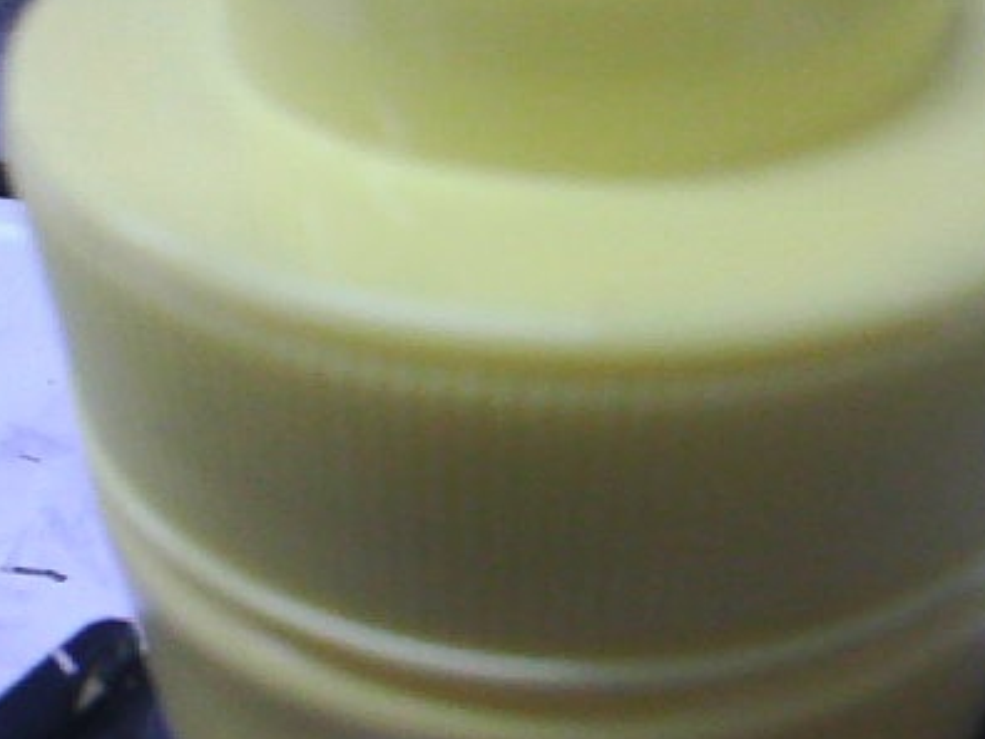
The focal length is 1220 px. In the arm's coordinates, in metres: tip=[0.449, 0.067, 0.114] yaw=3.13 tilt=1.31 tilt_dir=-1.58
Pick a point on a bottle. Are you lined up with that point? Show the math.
Bottle: pixel (583, 292)
Going straight down, the gripper lands at: (528, 698)
Error right in the image ≈ 0.002 m
Error up in the image ≈ -0.024 m (as if seen from straight overhead; perspective puts the point's pixel above the landing spot)
Image right, in the arm's axes = (cos(yaw), sin(yaw)) = (cos(3.13), sin(3.13)) = (-1.000, 0.012)
Image up, in the arm's axes = (-sin(yaw), cos(yaw)) = (-0.012, -1.000)
Move = error right × image right + error up × image up = 0.002 × (-1.000, 0.012) + (-0.024) × (-0.012, -1.000) = (-0.002, 0.024) m
New position = tip + move = (0.449, 0.067) + (-0.002, 0.024) = (0.447, 0.091) m
Length of the move = √((-0.002)² + 0.024²) = 0.024 m
Lined up (within 0.02 m)? 0.024 ≥ 0.02, so no
